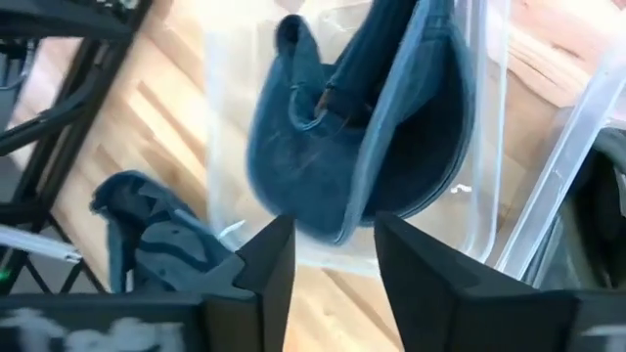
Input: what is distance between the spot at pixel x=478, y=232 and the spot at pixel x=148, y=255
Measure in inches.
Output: My estimate is 16.3 inches.
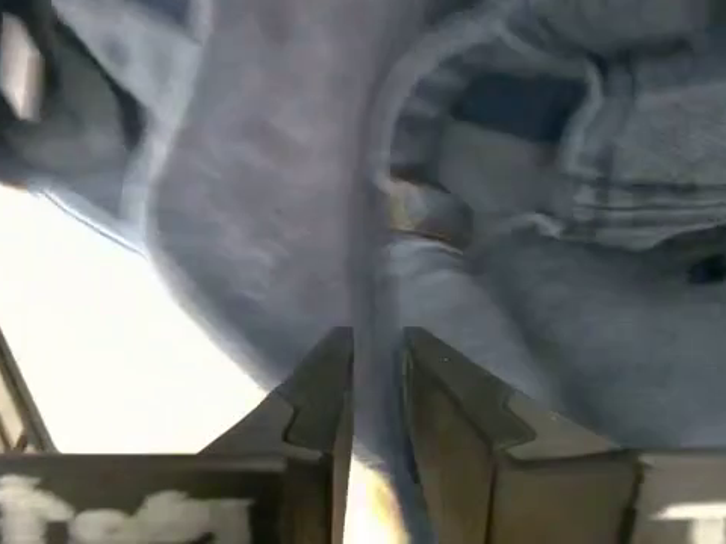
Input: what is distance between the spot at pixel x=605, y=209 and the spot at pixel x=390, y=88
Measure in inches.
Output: My estimate is 2.7 inches.
